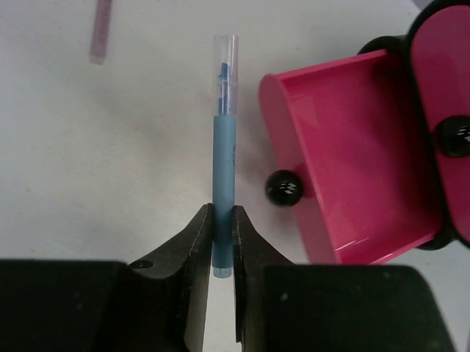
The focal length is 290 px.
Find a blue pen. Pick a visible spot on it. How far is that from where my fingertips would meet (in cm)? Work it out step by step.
Where the fingertips would meet: at (223, 212), depth ≈ 14.9 cm
Blue pen: at (225, 44), depth ≈ 13.5 cm
Ahead = object depth - fingertip depth = 13.5 - 14.9 = -1.4 cm
Right of the fingertips ≈ 0.2 cm
Down from the fingertips ≈ -8.1 cm
Total distance = √(ahead² + right² + down²) = √((-1.4)² + 0.2² + (-8.1)²) = 8.2 cm
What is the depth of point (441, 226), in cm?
24.4
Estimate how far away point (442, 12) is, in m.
0.201
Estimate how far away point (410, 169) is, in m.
0.277
